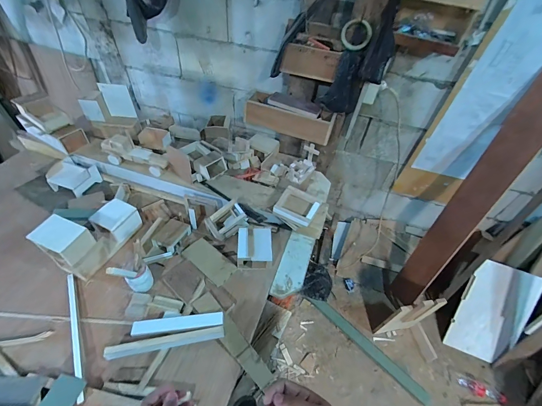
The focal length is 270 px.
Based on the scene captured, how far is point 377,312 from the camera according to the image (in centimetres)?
157.6

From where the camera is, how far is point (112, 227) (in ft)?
2.77

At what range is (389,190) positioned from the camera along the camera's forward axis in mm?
1489

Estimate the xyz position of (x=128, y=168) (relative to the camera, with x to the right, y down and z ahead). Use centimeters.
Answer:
(-57.5, -14.0, 108.6)

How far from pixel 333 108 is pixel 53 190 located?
1111 millimetres

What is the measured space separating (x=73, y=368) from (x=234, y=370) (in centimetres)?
37.9

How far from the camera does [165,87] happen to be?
1473 mm

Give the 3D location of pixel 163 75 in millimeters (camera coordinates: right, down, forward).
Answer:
(-561, -664, 1400)

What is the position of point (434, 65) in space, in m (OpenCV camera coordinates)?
(0.625, -0.528, 1.032)

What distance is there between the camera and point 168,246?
2.786 ft

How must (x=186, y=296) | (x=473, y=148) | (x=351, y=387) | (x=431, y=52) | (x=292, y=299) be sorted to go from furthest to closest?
(x=292, y=299) → (x=351, y=387) → (x=473, y=148) → (x=431, y=52) → (x=186, y=296)

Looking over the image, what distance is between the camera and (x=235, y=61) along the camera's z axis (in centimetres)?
124.7

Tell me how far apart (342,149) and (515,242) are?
989 millimetres

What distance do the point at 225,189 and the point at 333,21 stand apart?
78.0 cm

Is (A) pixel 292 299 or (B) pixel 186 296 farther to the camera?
(A) pixel 292 299

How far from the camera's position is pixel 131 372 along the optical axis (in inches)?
25.39

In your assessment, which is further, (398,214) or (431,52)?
(398,214)

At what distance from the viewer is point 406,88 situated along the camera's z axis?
1.13 m

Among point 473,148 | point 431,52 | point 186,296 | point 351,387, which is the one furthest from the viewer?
point 351,387

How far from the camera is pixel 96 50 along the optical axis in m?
1.40

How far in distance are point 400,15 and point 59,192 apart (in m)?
1.42

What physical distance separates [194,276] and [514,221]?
5.049 feet

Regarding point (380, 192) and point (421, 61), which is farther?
point (380, 192)
